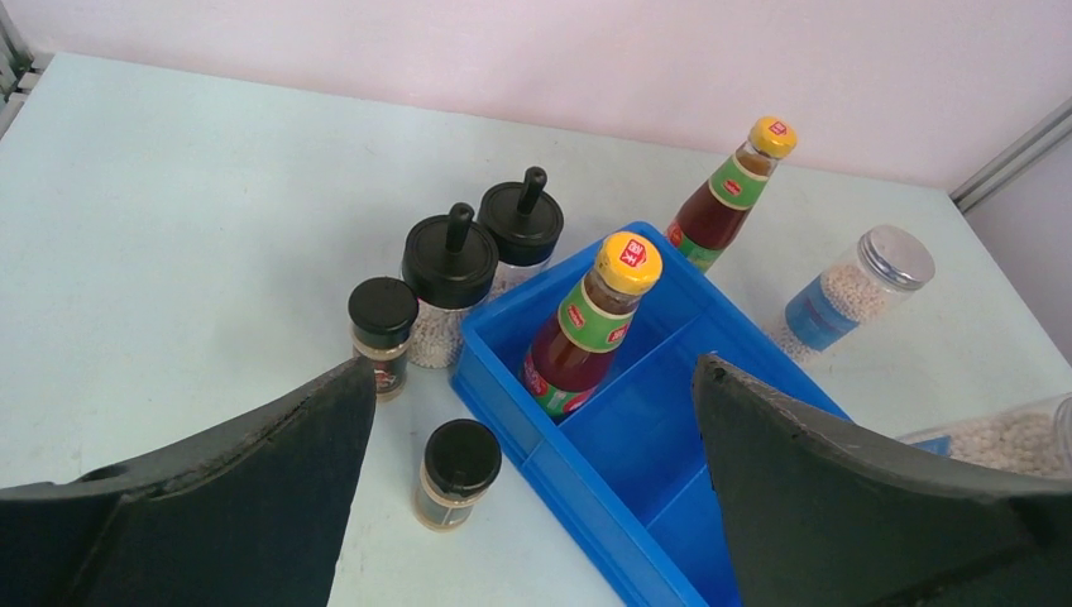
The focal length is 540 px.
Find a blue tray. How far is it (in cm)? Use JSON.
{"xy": [612, 464], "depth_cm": 41.4}
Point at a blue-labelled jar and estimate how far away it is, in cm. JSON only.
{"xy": [884, 268], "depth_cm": 41.3}
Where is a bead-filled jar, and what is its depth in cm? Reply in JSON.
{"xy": [451, 256], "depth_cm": 34.9}
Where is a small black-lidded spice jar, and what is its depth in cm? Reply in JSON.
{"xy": [381, 304], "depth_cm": 32.3}
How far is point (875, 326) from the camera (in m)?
0.593
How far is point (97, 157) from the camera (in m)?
0.448
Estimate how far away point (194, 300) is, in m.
0.402
